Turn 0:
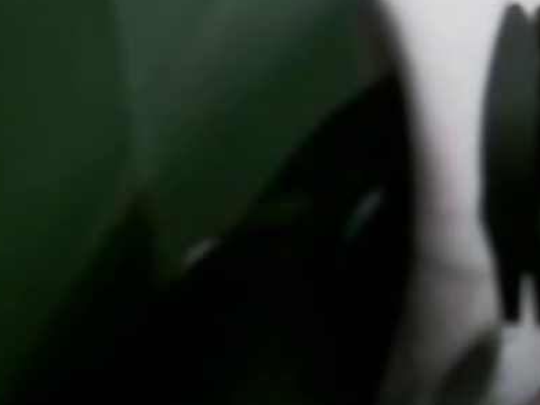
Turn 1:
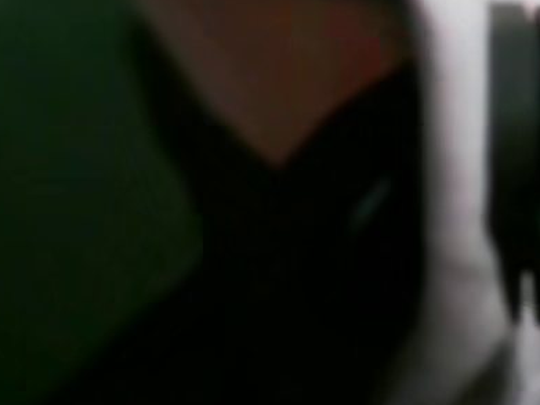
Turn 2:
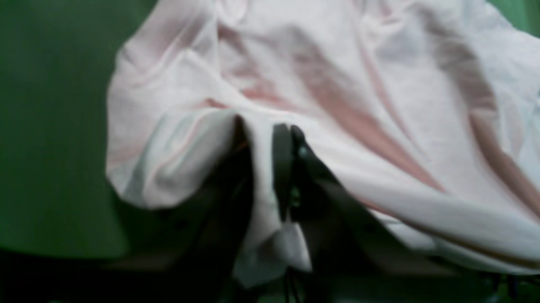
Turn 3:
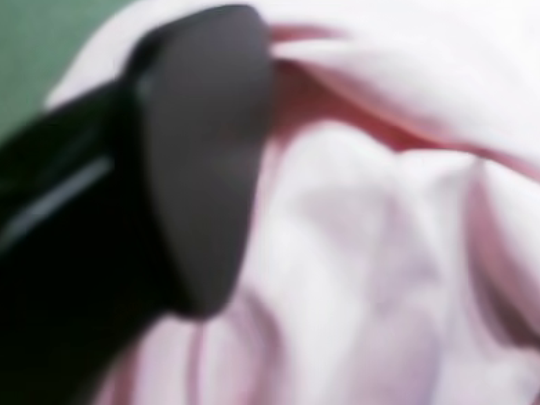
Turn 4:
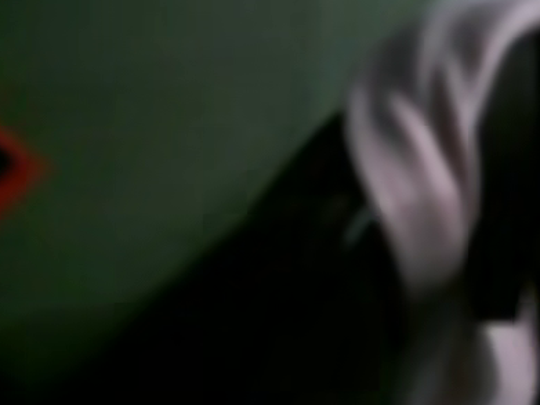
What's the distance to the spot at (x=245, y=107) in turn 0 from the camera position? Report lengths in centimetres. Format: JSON {"result_cm": 27}
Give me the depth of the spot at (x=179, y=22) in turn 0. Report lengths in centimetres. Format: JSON {"result_cm": 28}
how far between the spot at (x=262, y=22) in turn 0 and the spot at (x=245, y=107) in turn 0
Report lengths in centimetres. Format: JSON {"result_cm": 3}
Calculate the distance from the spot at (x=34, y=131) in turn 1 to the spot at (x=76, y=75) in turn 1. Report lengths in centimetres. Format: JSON {"result_cm": 2}
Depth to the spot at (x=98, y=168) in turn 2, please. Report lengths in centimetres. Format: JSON {"result_cm": 16}
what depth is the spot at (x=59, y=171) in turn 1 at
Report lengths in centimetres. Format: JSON {"result_cm": 23}
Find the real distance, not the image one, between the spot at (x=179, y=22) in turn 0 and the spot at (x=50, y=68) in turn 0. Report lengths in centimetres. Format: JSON {"result_cm": 5}
